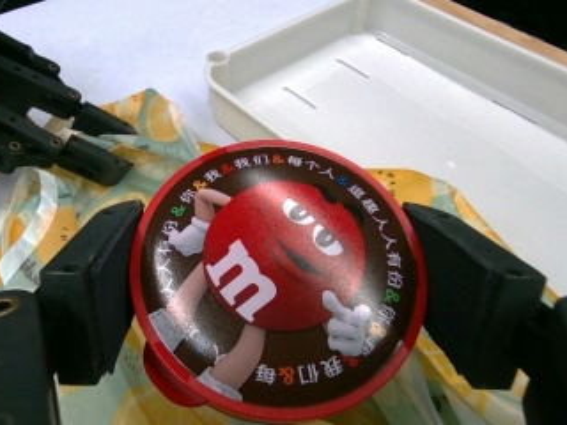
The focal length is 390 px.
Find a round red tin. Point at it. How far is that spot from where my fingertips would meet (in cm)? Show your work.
Where the fingertips would meet: pixel (267, 234), depth ≈ 11.2 cm
Round red tin: pixel (279, 280), depth ≈ 8.3 cm
Forward = object depth − fingertip depth = 8.3 − 11.2 = -2.9 cm
Right of the fingertips ≈ 0.0 cm
Down from the fingertips ≈ 0.8 cm
Distance = √(forward² + right² + down²) = √((-2.9)² + 0.0² + 0.8²) = 3.0 cm
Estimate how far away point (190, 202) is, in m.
0.092
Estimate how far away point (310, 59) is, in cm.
33.3
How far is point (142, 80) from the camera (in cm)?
32.1
